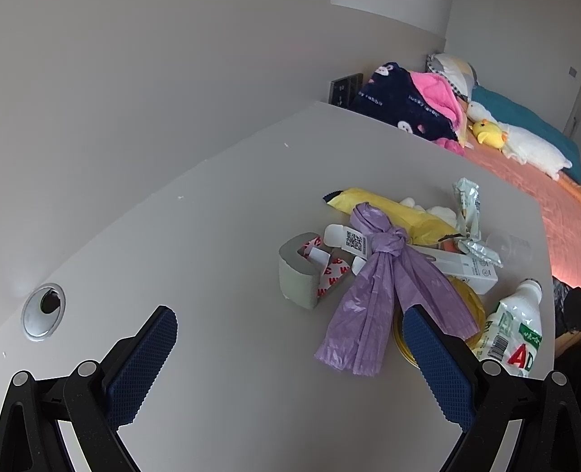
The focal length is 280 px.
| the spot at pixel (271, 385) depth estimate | 17.6 cm |
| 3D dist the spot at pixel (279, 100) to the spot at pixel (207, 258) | 31.5 cm |
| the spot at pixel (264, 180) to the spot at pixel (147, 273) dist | 17.5 cm |
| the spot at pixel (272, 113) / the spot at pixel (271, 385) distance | 40.3 cm |
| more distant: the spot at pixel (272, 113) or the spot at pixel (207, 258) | The spot at pixel (272, 113) |
